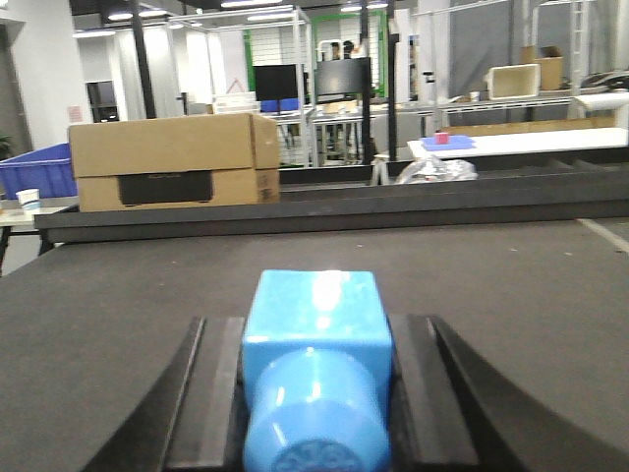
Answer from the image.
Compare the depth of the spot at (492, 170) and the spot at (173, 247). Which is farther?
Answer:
the spot at (492, 170)
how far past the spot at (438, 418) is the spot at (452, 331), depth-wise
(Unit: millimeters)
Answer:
25 millimetres
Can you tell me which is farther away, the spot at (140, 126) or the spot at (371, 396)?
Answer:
the spot at (140, 126)
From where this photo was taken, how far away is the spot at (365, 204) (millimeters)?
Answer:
1088 millimetres
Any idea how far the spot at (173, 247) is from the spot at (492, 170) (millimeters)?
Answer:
1319 millimetres
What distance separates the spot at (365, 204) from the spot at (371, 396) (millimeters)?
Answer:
1009 millimetres
